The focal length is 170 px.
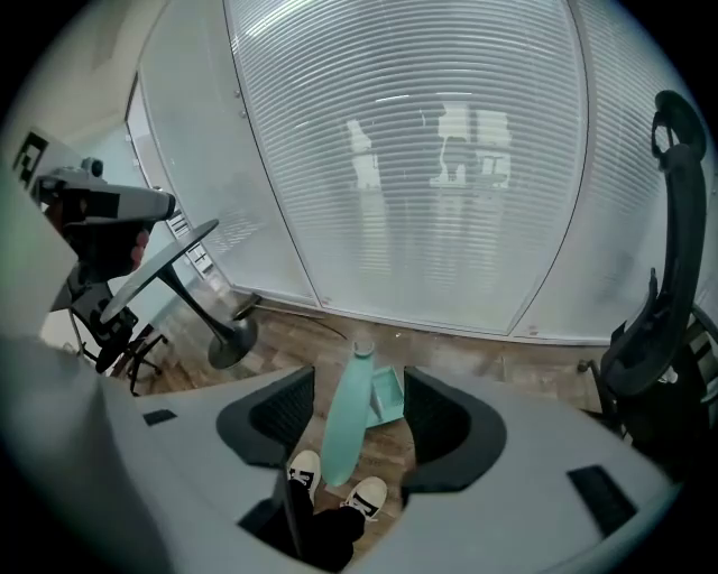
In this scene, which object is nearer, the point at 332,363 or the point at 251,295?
the point at 332,363

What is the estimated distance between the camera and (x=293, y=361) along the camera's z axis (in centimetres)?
86.7

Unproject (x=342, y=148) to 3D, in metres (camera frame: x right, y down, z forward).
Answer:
(-0.056, -0.448, 0.469)

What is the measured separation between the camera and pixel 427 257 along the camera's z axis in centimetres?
64.1

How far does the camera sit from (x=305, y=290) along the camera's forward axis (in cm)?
110.3

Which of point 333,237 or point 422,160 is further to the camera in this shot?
point 333,237

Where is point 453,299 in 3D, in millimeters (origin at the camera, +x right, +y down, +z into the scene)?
(437, 72, 727)

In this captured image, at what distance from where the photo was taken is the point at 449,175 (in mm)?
427

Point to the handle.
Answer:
[346, 415]

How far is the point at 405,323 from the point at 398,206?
615 mm

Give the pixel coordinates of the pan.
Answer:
(388, 396)

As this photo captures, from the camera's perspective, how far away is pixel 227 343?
0.97 meters

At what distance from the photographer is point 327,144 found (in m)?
0.47

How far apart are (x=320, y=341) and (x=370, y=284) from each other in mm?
450

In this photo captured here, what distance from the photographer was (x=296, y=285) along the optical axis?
3.595 feet

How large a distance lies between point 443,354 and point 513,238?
0.60 m

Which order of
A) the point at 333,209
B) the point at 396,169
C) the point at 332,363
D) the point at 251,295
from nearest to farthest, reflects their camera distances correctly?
the point at 396,169 < the point at 333,209 < the point at 332,363 < the point at 251,295

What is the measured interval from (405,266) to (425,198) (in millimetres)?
290

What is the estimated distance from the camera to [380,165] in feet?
1.56
